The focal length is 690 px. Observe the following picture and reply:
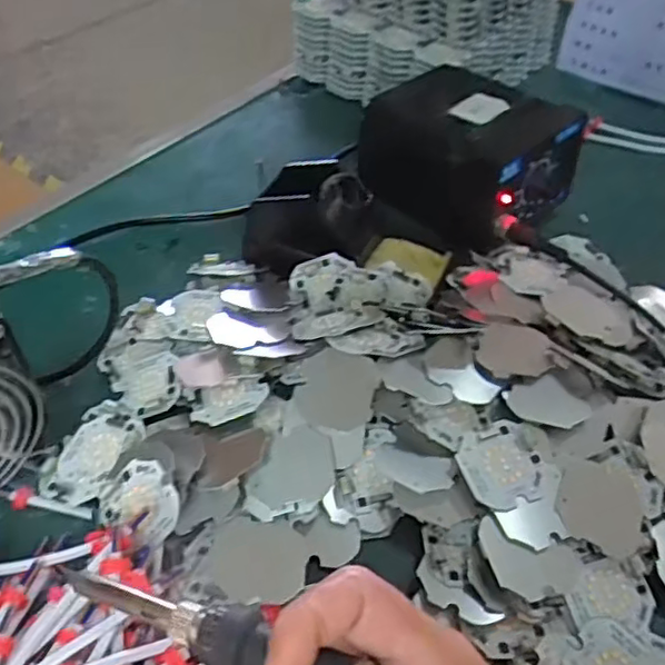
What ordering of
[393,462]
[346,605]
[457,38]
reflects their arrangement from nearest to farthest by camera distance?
1. [346,605]
2. [393,462]
3. [457,38]

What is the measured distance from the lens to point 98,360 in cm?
46.5

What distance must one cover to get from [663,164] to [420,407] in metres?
0.393

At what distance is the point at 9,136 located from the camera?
1890mm

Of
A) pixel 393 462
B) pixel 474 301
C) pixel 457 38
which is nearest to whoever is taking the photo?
pixel 393 462

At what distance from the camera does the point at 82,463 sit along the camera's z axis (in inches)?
15.70

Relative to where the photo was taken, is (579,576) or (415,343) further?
(415,343)

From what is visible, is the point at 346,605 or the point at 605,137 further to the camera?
the point at 605,137

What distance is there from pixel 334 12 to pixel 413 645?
1.976 feet

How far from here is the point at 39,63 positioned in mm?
2133

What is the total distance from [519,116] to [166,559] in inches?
15.78

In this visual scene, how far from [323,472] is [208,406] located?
0.257 ft

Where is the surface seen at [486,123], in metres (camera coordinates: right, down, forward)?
(0.117, -0.158, 0.524)

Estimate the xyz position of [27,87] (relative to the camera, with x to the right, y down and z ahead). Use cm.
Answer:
(-90.1, -72.4, 203.9)

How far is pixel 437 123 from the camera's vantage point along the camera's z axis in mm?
540

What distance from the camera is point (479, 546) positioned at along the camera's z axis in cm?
36.5

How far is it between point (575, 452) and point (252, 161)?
1.244 ft

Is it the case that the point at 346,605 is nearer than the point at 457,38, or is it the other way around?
the point at 346,605

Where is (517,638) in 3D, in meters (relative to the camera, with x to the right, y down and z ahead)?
(0.092, 0.153, 0.345)

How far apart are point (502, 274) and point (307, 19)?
1.148 ft

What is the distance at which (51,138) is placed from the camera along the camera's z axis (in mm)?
1883

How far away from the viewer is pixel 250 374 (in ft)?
1.351

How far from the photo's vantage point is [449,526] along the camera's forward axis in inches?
14.83
